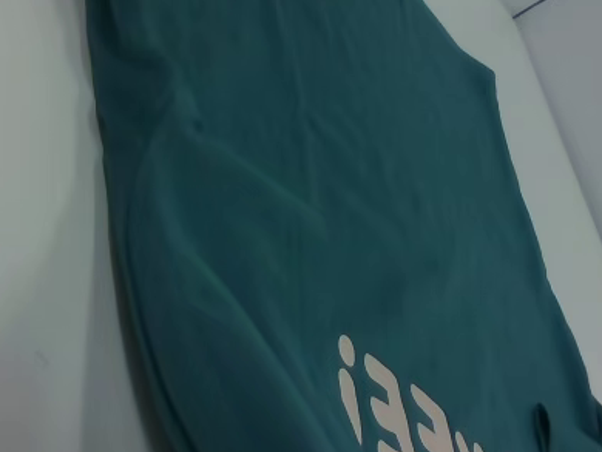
depth order pixel x=397, y=341 vs pixel x=505, y=36 - farther:
pixel x=505, y=36
the shirt @ x=304, y=167 z distance from camera:
444 mm
more remote of pixel x=22, y=398 and pixel x=431, y=273:
pixel x=431, y=273
pixel x=388, y=188 camera depth:
532 mm
the shirt @ x=304, y=167–pixel x=431, y=273 distance:
123 mm
